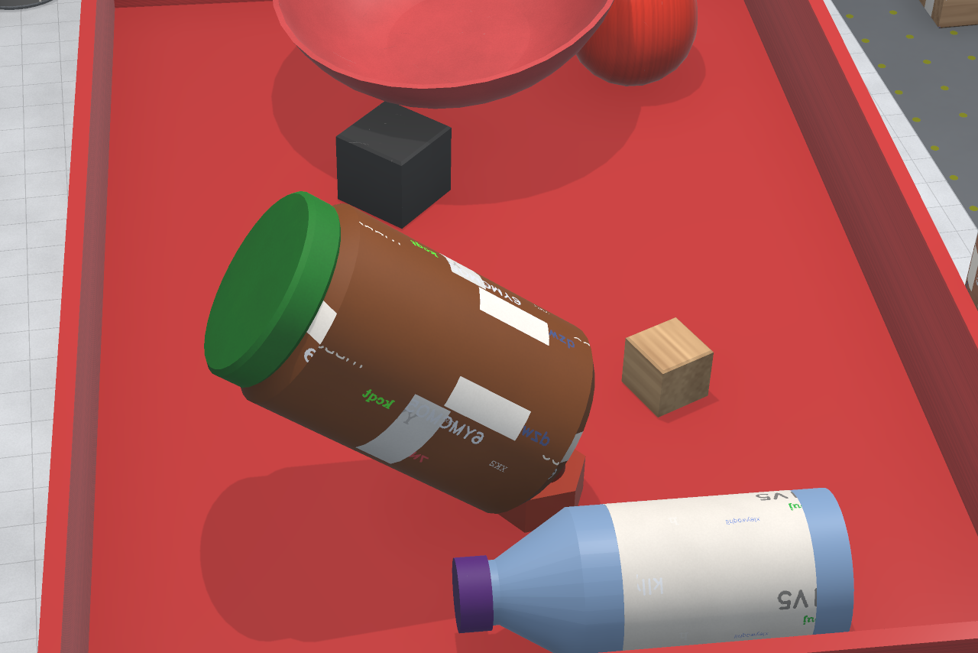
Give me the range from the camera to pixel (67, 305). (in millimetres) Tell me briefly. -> The range from the camera to pixel (67, 305) is 831 mm.
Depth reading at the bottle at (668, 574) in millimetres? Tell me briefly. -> The estimated depth of the bottle at (668, 574) from the camera is 740 mm.
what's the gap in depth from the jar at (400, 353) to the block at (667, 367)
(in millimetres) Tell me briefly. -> The block at (667, 367) sits deeper in the scene than the jar at (400, 353), by 139 mm.
